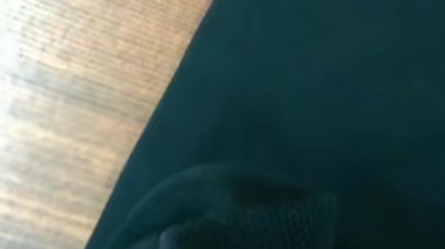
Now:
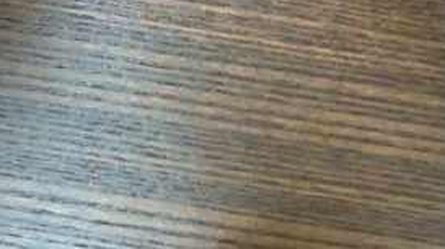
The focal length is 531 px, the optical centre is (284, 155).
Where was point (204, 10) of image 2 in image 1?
out of view
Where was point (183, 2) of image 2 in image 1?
out of view
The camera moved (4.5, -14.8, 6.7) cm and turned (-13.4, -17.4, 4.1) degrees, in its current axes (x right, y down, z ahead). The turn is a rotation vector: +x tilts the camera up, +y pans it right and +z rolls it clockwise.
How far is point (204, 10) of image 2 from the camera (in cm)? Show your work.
Match in image 1: out of view, so can't triangulate
Depth ≈ 8.4 cm
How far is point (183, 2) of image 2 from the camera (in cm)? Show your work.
Match in image 1: out of view, so can't triangulate
Depth ≈ 8.4 cm
